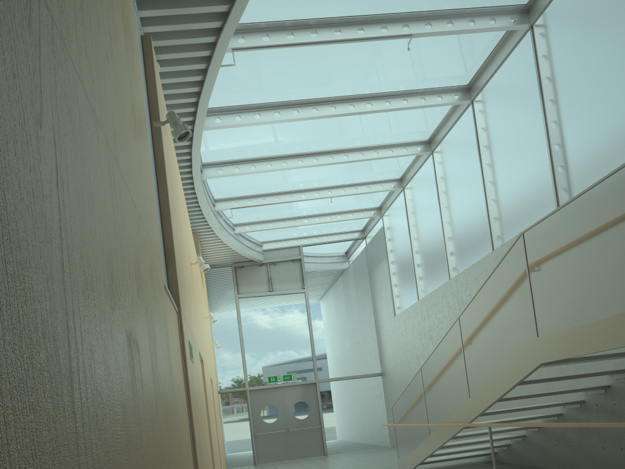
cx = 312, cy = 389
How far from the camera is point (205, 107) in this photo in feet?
22.1

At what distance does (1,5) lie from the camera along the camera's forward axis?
77 centimetres

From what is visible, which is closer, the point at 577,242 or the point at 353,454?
the point at 577,242

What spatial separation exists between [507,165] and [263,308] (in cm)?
820

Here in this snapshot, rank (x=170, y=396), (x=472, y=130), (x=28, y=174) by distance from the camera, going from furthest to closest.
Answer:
(x=472, y=130) > (x=170, y=396) > (x=28, y=174)

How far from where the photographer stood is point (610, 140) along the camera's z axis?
5753 mm

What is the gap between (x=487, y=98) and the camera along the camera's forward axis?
26.5ft

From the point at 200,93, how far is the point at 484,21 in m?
3.80

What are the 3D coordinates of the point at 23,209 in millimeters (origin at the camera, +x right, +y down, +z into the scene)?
(-425, -265, 762)

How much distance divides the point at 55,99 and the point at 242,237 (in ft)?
42.9

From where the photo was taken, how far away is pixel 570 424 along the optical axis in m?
4.27

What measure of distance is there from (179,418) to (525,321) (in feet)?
11.7

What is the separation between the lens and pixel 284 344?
1468 centimetres

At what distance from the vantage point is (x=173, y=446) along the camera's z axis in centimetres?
229

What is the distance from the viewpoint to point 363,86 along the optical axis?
25.9 ft

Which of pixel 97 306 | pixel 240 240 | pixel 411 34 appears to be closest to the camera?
pixel 97 306

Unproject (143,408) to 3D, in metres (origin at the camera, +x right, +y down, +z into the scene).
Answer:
(-0.53, 0.06, 1.63)

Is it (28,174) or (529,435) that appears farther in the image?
(529,435)

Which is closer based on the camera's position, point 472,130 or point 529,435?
point 529,435

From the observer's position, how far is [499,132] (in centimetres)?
785

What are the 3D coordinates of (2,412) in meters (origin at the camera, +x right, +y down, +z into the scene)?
(-0.37, 0.03, 0.62)

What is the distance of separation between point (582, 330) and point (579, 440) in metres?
3.11

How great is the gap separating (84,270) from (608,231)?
394 centimetres
